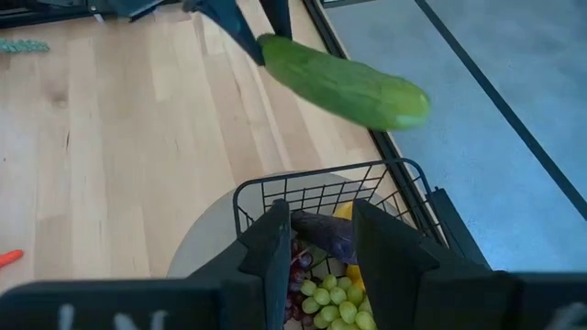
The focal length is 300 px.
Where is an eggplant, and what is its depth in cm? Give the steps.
Pixel: (323, 233)
Endpoints: (321, 248), (329, 215)
Size in pixels = √((329 - 321)² + (248 - 215)²) = 34 px
Real size ≈ 4.0 cm
Distance = focal length × real size / size in pixels = 300 × 4.0 / 34 = 35.3 cm
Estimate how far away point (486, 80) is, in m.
1.597
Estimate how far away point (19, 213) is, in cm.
42.0
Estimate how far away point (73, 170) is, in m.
0.453
